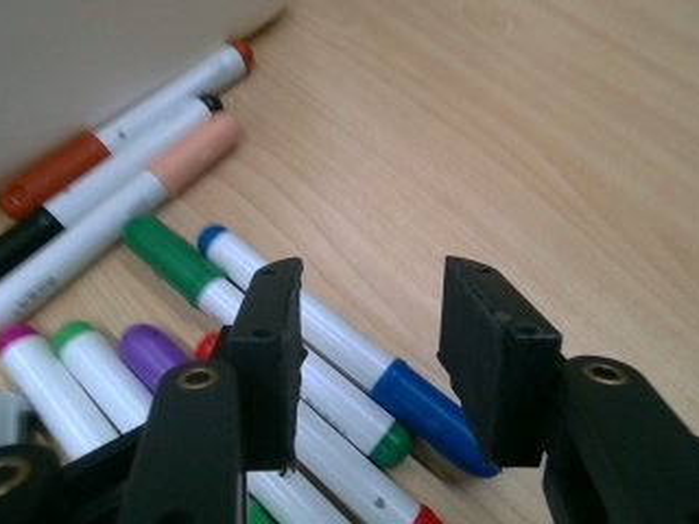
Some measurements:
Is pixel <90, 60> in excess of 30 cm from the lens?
no
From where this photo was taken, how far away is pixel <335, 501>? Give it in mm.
About 150 mm from the camera.
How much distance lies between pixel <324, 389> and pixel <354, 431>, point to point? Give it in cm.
1.7 cm or so.
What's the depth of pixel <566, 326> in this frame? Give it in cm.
It's about 19.0 cm away.
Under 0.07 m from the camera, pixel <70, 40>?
no
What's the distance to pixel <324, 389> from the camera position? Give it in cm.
Depth: 16.0 cm.
